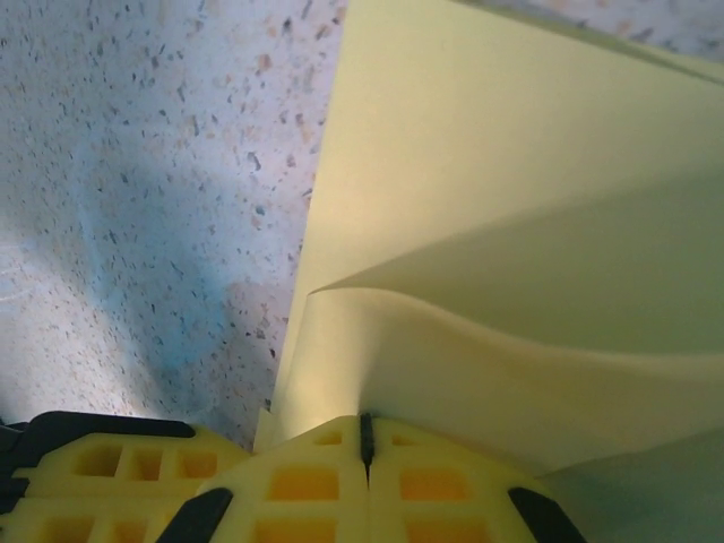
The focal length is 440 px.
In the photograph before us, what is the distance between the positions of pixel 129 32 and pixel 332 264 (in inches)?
3.27

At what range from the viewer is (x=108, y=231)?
0.152 metres

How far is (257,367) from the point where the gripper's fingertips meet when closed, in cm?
3.9

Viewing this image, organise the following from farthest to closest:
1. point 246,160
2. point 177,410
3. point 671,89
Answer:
point 177,410 → point 246,160 → point 671,89

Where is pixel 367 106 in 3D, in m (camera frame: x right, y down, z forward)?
(0.001, -0.028, 0.074)

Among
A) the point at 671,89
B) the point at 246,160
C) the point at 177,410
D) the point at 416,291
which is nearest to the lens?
the point at 671,89

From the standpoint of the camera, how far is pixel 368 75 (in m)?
0.072

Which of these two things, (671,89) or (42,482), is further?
(42,482)

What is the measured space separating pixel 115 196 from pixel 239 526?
4.77 inches

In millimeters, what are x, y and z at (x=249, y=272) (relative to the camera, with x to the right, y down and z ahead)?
(-27, -1, 107)

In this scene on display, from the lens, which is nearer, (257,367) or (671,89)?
(671,89)

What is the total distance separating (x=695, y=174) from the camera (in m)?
0.049

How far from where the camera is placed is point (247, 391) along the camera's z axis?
0.122 metres

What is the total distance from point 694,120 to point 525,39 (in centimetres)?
2.2

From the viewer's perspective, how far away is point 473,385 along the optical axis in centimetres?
7.3

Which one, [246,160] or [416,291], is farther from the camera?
[246,160]

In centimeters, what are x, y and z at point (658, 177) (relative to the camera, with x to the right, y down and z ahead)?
(3.5, -1.2, 5.1)

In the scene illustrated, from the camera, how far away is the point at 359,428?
83 millimetres

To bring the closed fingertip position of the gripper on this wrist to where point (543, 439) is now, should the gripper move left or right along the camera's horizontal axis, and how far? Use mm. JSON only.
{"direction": "right", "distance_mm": 27}

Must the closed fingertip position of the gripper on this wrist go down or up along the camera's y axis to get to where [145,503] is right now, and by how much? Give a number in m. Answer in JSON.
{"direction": "down", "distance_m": 0.017}

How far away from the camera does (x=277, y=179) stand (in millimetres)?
92

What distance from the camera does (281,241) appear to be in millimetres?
96

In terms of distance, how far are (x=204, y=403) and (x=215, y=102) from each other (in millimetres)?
92

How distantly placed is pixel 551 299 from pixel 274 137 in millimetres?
61

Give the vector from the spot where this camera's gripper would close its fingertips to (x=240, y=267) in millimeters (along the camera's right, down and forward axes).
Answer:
(-31, -37, 15)

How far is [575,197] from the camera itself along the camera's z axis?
0.057m
